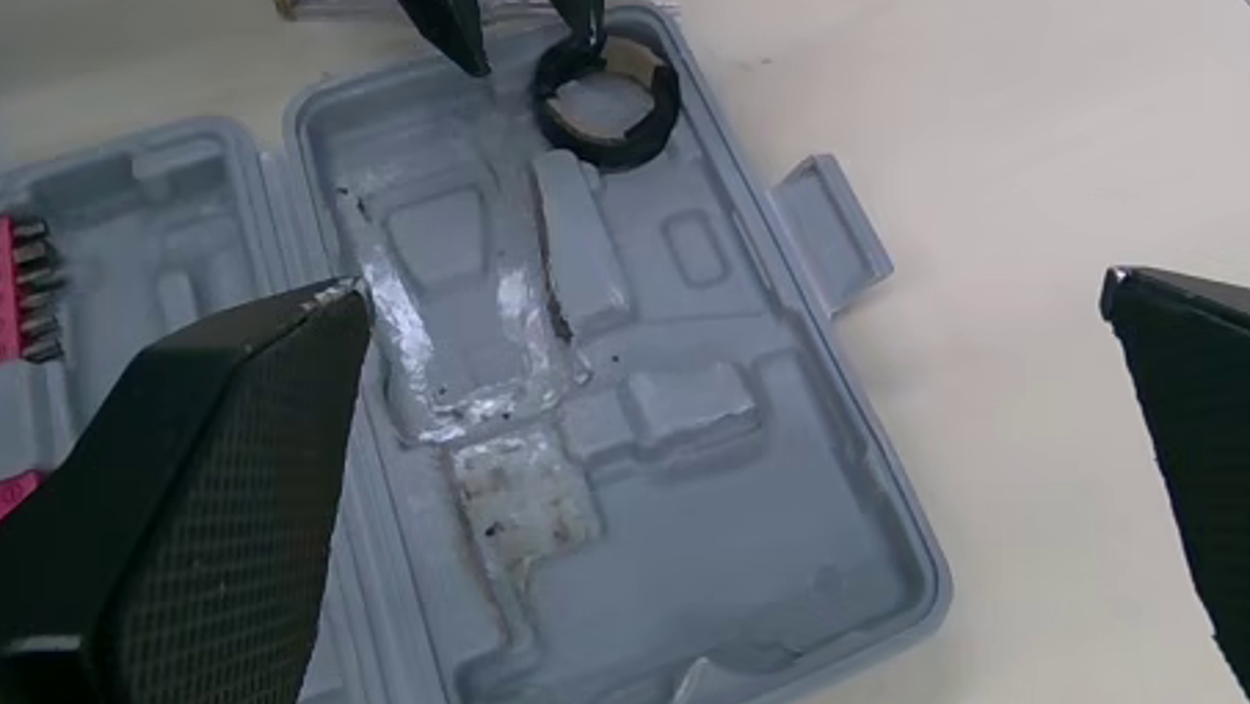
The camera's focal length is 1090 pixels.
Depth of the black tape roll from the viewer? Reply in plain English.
Around 0.330 metres.
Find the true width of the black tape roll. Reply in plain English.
Best guess: 0.042 metres.
